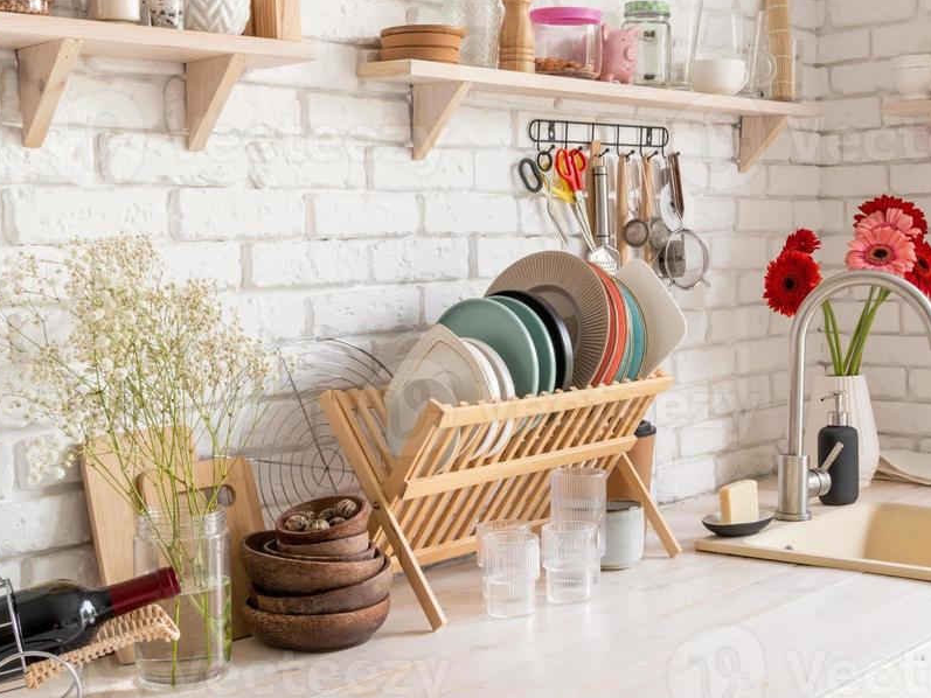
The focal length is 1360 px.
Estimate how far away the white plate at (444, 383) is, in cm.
186.0
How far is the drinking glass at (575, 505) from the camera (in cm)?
191.2
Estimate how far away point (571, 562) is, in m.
1.82
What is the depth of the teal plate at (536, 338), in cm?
194.0
